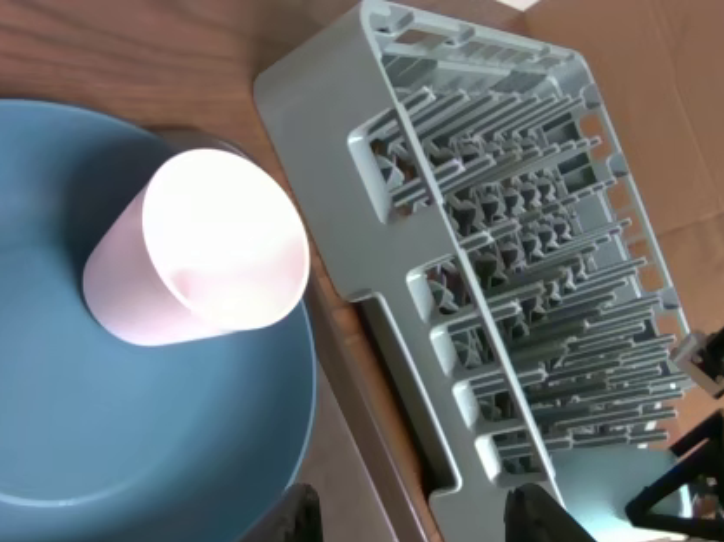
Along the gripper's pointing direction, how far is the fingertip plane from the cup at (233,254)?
About 17.2 centimeters.
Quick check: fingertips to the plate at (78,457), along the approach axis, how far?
About 11.9 centimeters.
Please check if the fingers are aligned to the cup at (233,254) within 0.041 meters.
No.
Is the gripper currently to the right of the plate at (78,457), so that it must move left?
Yes.
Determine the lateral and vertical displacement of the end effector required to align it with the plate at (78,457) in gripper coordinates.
Left by 14.6 centimeters, then down by 9.1 centimeters.
